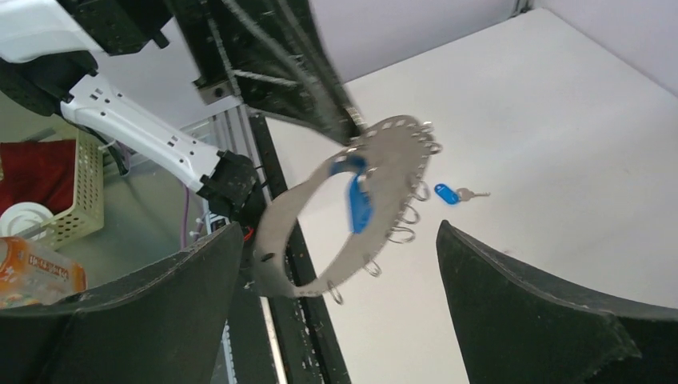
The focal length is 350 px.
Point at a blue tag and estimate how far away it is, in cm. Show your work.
Location: (448, 195)
Edges: (437, 185), (456, 202)
Size in the image = √((456 - 437)² + (202 - 185)²) = 25 px
Real size ≈ 4.5 cm
Depth = focal length × real size / size in the image = 350 × 4.5 / 25 = 63.0 cm
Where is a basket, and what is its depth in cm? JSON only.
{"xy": [78, 222], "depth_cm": 64.4}
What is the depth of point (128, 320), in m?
0.07
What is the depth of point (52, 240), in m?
0.65
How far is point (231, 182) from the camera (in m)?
0.51
